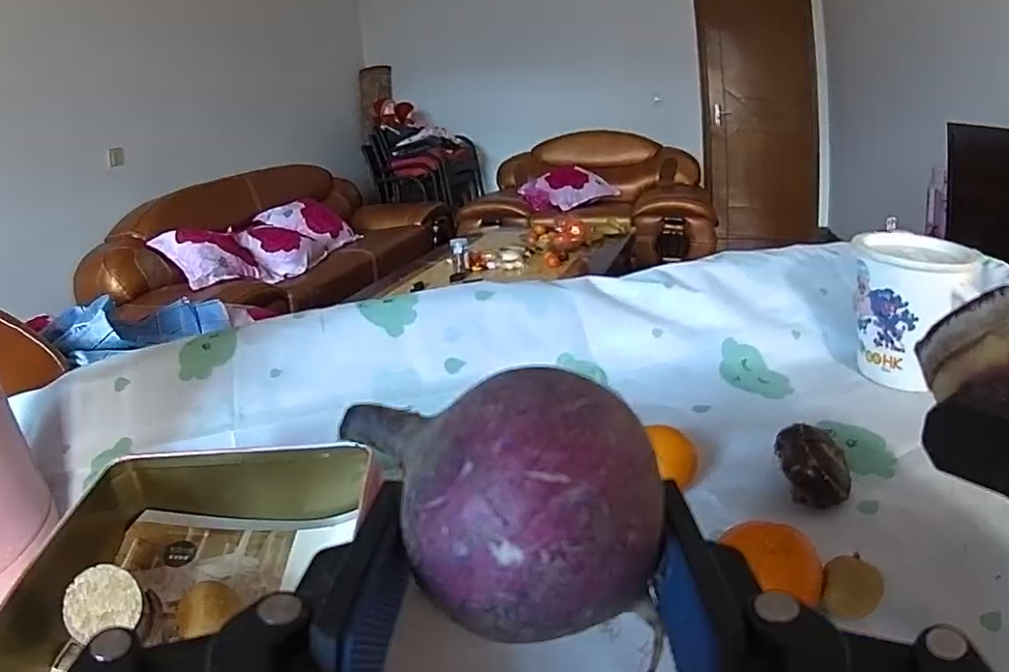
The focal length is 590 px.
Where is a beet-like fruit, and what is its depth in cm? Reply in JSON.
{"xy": [531, 502], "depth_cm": 8.2}
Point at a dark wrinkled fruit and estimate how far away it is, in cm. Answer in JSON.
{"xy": [812, 463], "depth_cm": 24.6}
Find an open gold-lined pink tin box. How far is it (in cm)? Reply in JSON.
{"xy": [236, 463], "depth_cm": 26.0}
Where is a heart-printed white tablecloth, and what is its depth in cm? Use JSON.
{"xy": [449, 352], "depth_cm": 39.1}
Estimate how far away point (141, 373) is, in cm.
34.5
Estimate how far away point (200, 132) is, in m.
2.747
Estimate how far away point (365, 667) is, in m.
0.075
